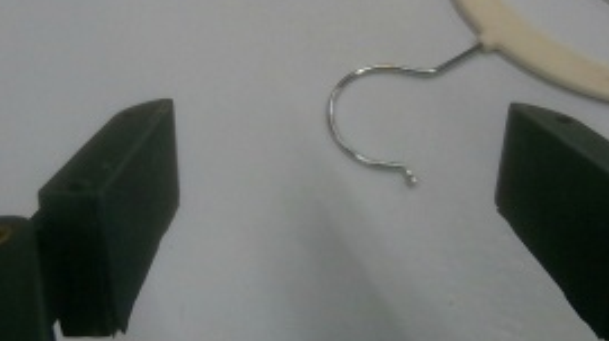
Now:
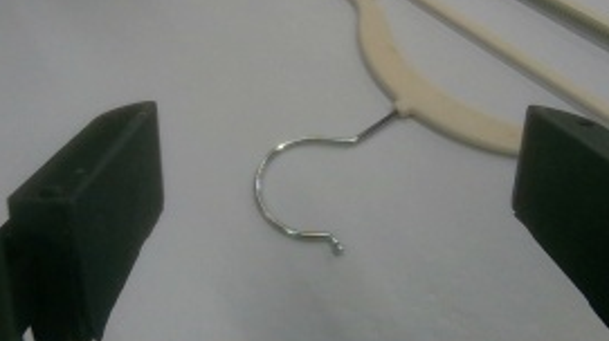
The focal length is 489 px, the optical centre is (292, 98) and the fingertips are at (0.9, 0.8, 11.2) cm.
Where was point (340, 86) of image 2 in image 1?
[420, 14]
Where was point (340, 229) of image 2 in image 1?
[415, 161]
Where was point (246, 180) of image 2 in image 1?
[317, 104]
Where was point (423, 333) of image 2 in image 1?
[495, 271]
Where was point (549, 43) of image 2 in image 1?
out of view
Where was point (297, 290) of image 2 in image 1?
[367, 217]
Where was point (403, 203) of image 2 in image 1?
[482, 140]
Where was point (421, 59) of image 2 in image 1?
out of view
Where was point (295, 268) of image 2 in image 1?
[364, 197]
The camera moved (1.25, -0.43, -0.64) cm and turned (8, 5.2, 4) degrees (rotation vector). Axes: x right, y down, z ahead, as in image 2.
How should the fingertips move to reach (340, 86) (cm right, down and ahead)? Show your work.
Match in image 1: (420, 14)
Lens distortion: small
Without the rotation = (420, 14) rotated by (-8, -5.2, -4) degrees = (368, 77)
Disparity in x = 368 − 340 = 28 px
Pixels from centre = 368 − 292 = 76 px
Depth = (focal length × move right − pixels from centre × move ahead) / disparity = (489 × 1.25 − 76 × (-0.64)) / 28 = (611.25 − (-48.64)) / 28 = 659.89 / 28 = 23.6 cm
Right of the camera = (x − centre x) × depth / focal length = (340 − 292) × 23.6 / 489 = 2.3 cm
Down from the camera = (y − centre y) × depth / focal length = (86 − 98) × 23.6 / 489 = -0.6 cm
Offset = (right, down, depth) − fingertips = (2.3, -0.6, 23.6) − (0.9, 0.8, 11.2) = (1.4, -1.4, 12.4) cm
Between the fingers? no
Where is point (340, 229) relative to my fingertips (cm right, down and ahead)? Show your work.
Match in image 1: (415, 161)
Lens distortion: small
Without the rotation = (415, 161) rotated by (-8, -5.2, -4) degrees = (378, 223)
Disparity in x = 378 − 340 = 38 px
Pixels from centre = 378 − 292 = 86 px
Depth = (focal length × move right − pixels from centre × move ahead) / disparity = (489 × 1.25 − 86 × (-0.64)) / 38 = (611.25 − (-55.04)) / 38 = 666.29 / 38 = 17.5 cm
Right of the camera = (x − centre x) × depth / focal length = (340 − 292) × 17.5 / 489 = 1.7 cm
Down from the camera = (y − centre y) × depth / focal length = (229 − 98) × 17.5 / 489 = 4.7 cm
Offset = (right, down, depth) − fingertips = (1.7, 4.7, 17.5) − (0.9, 0.8, 11.2) = (0.8, 3.9, 6.3) cm
Between the fingers? no
